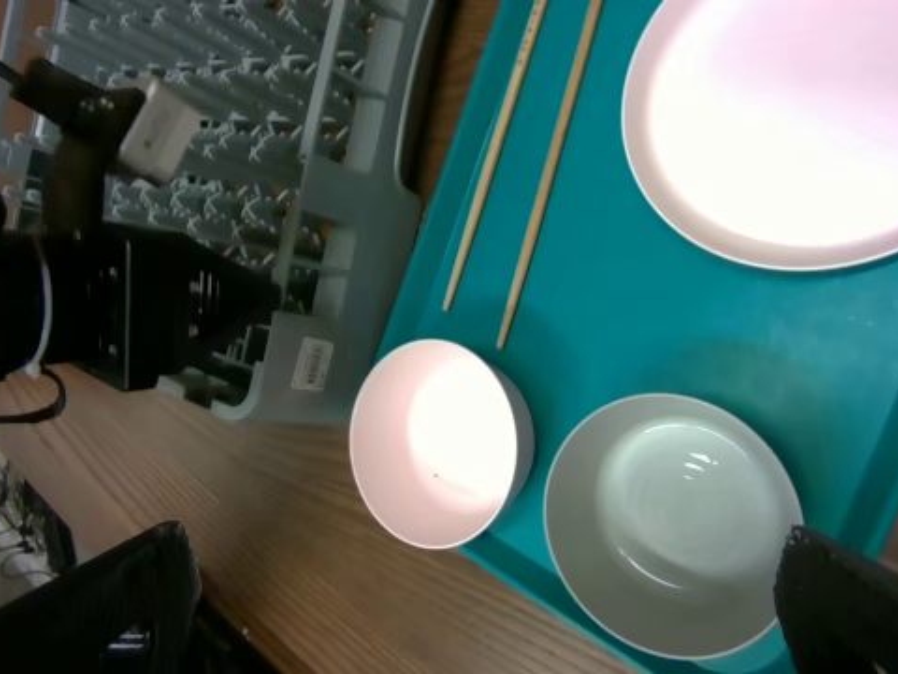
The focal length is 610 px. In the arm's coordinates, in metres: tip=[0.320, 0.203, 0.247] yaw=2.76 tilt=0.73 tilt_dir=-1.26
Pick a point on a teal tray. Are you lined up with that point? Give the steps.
Teal tray: pixel (827, 354)
Spot straight below the gripper: (724, 451)
Error right in the image ≈ 0.049 m
Error up in the image ≈ 0.048 m
Image right, in the arm's axes = (cos(yaw), sin(yaw)) = (cos(2.76), sin(2.76)) = (-0.928, 0.372)
Image up, in the arm's axes = (-sin(yaw), cos(yaw)) = (-0.372, -0.928)
Move = error right * image right + error up * image up = 0.049 * (-0.928, 0.372) + 0.048 * (-0.372, -0.928) = (-0.063, -0.026) m
Goal = tip + move = (0.320, 0.203) + (-0.063, -0.026) = (0.257, 0.177) m
Distance to move = sqrt((-0.063)^2 + (-0.026)^2) = 0.068 m
Lined up (within 0.02 m)? 0.068 >= 0.02, so no
